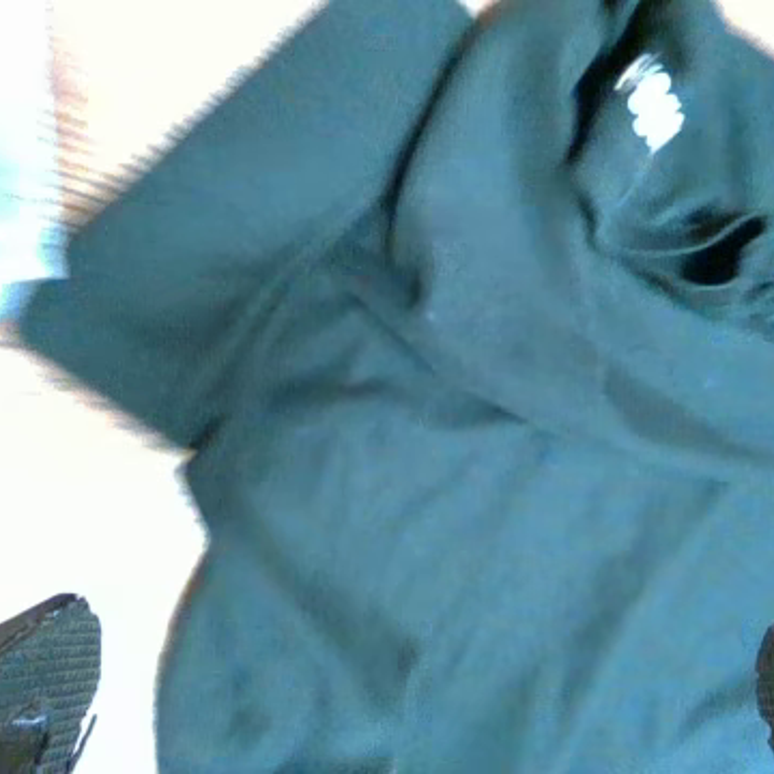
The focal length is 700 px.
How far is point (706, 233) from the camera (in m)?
0.300
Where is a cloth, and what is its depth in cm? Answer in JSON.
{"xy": [615, 379], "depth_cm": 30.1}
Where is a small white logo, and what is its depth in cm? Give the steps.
Pixel: (654, 106)
Edges: (634, 63), (668, 140)
Span in pixels = sqrt((668 - 634)^2 + (140 - 63)^2) = 84 px
Physical span ≈ 3.3 cm
Distance = focal length * physical span / span in pixels = 700 * 3.3 / 84 = 27.5 cm
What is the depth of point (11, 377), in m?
0.228
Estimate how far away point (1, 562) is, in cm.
23.9
